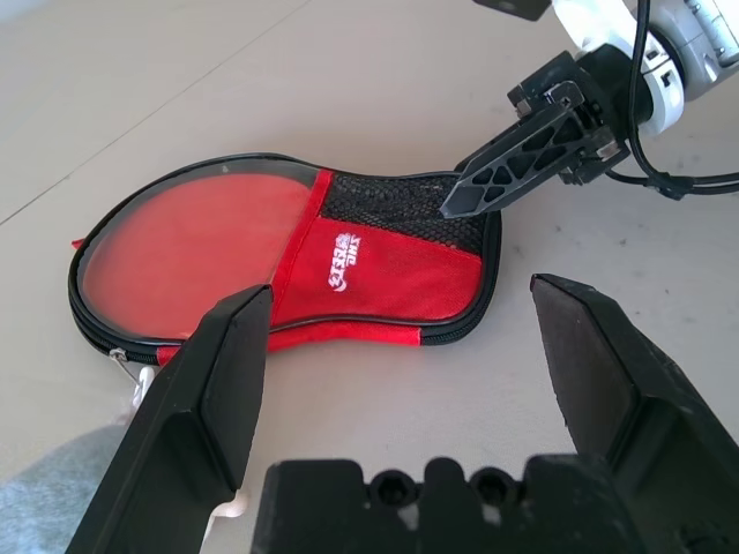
Seen from the camera, the case @ (381, 260) lies at a depth of 0.26 m.
The surface at (491, 498) lies at roughly 0.06 m from the camera.
The depth at the surface at (215, 291) is 0.28 m.
